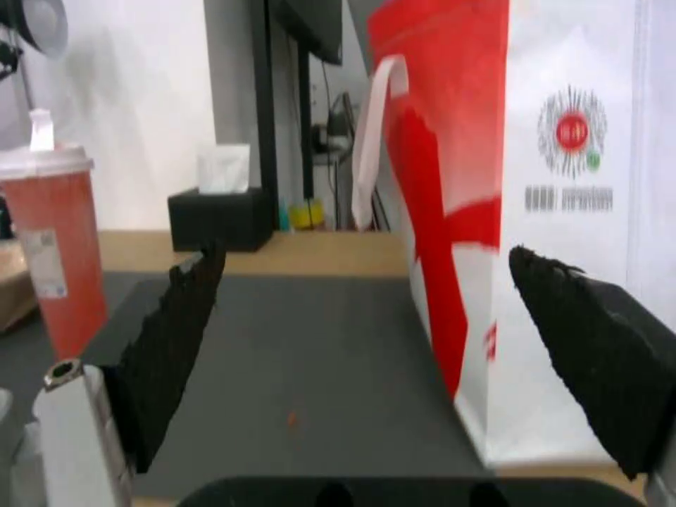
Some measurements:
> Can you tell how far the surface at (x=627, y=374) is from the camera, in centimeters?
7.7 centimetres
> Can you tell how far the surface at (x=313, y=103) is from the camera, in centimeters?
246.7 centimetres
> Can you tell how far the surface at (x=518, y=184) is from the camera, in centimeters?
22.4 centimetres
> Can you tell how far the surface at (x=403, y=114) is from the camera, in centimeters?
29.0 centimetres
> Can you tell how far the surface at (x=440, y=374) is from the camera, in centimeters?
36.9 centimetres
